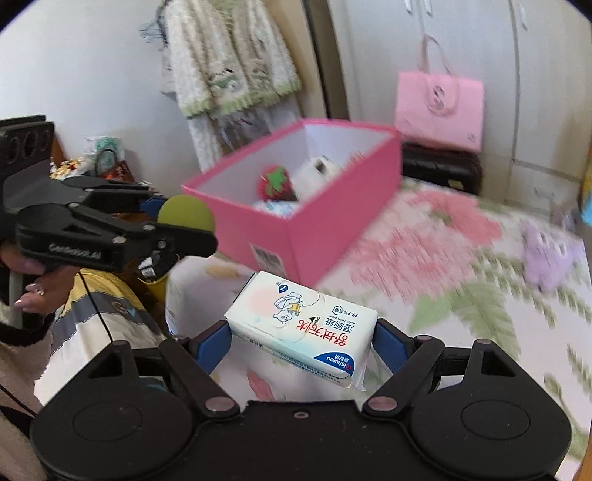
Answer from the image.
Prompt: Give the depth of the surface at column 123, row 278 relative to the camera. (Unit: centimetres)
Response: ~110.3 cm

Prompt: Give the depth of the surface at column 258, row 386 relative to the camera. (Unit: centimetres)
Response: ~23.7 cm

Prompt: Give the depth of the surface at column 150, row 131 relative to the camera. (Unit: centimetres)
Response: ~127.3 cm

Prompt: Give the depth of the surface at column 312, row 101 relative to the camera. (Unit: centimetres)
Response: ~119.9 cm

Prompt: Give the depth of the surface at column 138, row 320 relative to the camera. (Unit: centimetres)
Response: ~83.5 cm

Prompt: Give the depth of the surface at column 177, row 148 relative to the camera. (Unit: centimetres)
Response: ~144.7 cm

